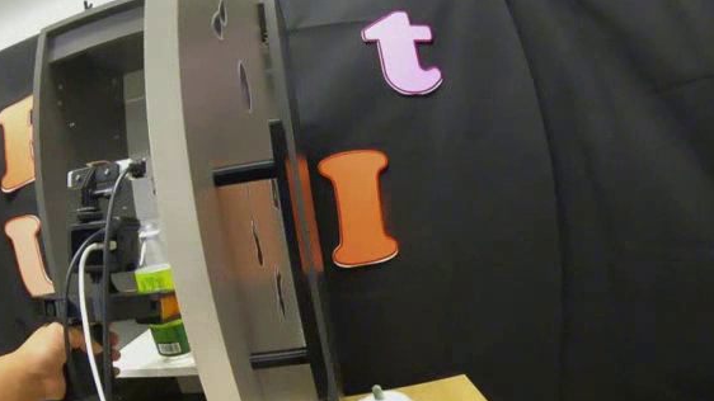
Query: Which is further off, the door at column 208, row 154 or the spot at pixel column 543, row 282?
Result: spot at pixel column 543, row 282
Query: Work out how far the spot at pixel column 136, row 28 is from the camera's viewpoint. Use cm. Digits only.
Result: 50.9
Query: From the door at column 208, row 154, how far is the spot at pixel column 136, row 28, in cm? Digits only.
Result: 51.3
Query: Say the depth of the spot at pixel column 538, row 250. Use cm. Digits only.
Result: 103.8
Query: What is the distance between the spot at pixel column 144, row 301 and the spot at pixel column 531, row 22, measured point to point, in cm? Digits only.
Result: 128.9
